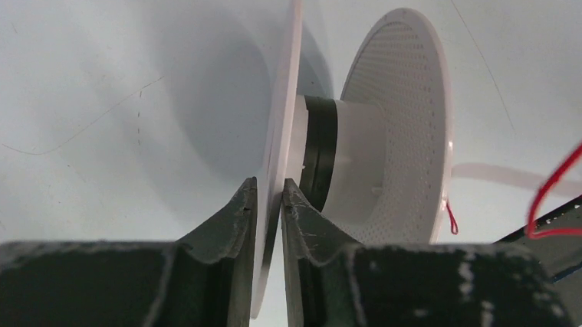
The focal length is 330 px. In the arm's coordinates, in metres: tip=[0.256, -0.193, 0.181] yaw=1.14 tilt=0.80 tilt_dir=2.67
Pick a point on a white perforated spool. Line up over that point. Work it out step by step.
White perforated spool: pixel (398, 80)
Where the gripper would land: (265, 151)
Error right in the picture: about 0.071 m
Error up in the picture: about 0.050 m
Picture right, in the arm's axes = (cos(yaw), sin(yaw)) = (cos(1.14), sin(1.14)) = (0.418, 0.909)
Picture up, in the arm's axes = (-sin(yaw), cos(yaw)) = (-0.909, 0.418)
Move = error right * picture right + error up * picture up = 0.071 * (0.418, 0.909) + 0.050 * (-0.909, 0.418) = (-0.016, 0.085) m
Target = tip + move = (0.256, -0.193) + (-0.016, 0.085) = (0.240, -0.108) m
Length of the move = sqrt((-0.016)^2 + 0.085^2) = 0.086 m
Lined up to begin with (within 0.02 m)? 0.086 >= 0.02, so no
